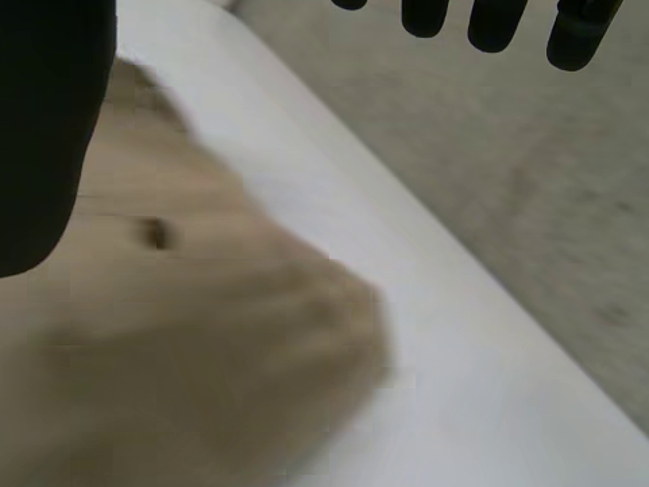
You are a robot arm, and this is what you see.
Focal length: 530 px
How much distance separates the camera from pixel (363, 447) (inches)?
around 11.2 in
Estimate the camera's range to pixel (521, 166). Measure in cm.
around 66.3 cm
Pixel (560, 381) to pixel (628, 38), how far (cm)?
around 39.0 cm
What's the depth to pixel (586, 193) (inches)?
around 24.4 in
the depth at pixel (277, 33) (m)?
around 0.889 m
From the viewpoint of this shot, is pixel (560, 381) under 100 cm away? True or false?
true
